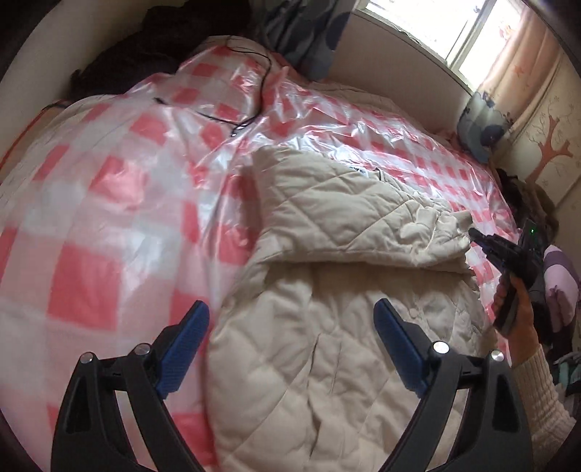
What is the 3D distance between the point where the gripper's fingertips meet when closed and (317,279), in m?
0.153

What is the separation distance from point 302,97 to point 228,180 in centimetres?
44.9

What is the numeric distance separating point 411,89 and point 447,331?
1107mm

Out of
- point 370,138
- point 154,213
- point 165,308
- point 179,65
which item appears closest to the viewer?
point 165,308

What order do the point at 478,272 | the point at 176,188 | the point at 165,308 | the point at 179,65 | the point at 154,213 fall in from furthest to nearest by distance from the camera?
the point at 478,272 → the point at 179,65 → the point at 176,188 → the point at 154,213 → the point at 165,308

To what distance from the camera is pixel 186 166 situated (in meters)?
0.297

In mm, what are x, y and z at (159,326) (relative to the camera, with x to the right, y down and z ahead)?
(-113, 73, 158)

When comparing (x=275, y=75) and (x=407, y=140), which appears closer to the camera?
(x=275, y=75)

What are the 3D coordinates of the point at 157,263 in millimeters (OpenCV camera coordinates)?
(-128, 20, 186)

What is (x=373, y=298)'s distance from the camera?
284 millimetres

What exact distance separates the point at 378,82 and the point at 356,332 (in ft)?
3.481

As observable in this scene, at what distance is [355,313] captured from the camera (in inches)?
10.66

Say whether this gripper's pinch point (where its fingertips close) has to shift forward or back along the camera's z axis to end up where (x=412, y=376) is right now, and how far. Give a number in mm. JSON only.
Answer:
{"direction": "back", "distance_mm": 71}

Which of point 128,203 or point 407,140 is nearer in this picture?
point 128,203

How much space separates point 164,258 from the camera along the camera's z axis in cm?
19.7

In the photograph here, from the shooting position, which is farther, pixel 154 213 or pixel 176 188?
pixel 176 188

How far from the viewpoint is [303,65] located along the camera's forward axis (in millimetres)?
674

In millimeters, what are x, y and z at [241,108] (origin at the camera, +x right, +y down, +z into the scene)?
(-119, -324, 461)

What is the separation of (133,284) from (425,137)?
1064 mm

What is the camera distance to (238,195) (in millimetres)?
325

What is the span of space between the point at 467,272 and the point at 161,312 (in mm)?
523

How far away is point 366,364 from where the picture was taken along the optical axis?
22.7cm

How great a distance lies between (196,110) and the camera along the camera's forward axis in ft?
1.277

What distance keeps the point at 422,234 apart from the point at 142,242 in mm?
379

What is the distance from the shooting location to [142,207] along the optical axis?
0.651ft

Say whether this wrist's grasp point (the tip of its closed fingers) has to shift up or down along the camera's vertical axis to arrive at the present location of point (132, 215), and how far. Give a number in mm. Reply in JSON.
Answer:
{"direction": "up", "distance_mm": 62}

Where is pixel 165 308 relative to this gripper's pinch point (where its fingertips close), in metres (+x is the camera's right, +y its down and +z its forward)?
(-0.113, 0.025, 0.042)
